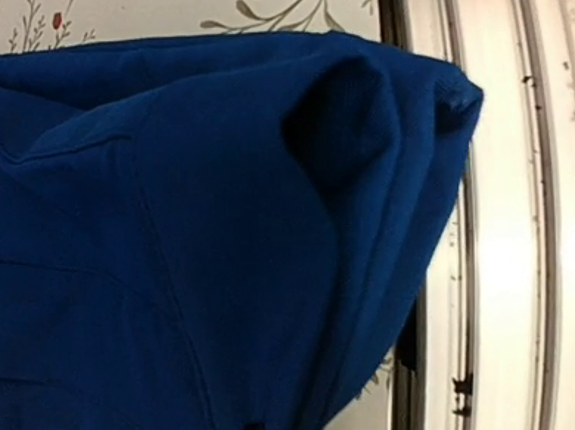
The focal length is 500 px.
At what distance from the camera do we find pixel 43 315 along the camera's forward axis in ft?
0.60

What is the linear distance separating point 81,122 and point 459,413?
0.544ft

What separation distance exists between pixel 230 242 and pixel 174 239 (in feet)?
0.07

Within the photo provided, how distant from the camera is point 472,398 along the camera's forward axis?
0.526 ft

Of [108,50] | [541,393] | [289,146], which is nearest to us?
[289,146]

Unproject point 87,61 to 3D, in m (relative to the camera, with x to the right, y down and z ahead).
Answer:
(-0.075, -0.058, 0.173)

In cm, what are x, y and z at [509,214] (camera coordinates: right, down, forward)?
(7.5, 0.0, 15.9)

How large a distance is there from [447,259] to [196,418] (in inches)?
3.87

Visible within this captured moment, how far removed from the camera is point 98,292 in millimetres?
175

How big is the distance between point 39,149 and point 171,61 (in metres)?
0.06

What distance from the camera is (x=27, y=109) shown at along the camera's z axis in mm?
175

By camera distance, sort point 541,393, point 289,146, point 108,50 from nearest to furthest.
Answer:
point 289,146 → point 541,393 → point 108,50

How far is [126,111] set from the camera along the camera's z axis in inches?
5.88

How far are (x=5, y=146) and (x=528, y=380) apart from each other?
8.27 inches

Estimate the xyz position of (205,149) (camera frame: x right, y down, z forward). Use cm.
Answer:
(-2.2, -1.8, 13.4)

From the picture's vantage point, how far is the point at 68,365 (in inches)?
7.05

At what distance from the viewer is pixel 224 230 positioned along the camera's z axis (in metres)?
0.14

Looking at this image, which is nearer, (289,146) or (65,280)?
(289,146)

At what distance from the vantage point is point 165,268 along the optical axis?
151mm

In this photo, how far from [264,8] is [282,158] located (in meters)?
0.09

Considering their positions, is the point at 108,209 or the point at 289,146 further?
the point at 108,209

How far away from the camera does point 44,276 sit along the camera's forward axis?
0.597 feet

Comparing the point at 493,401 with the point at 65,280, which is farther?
the point at 65,280
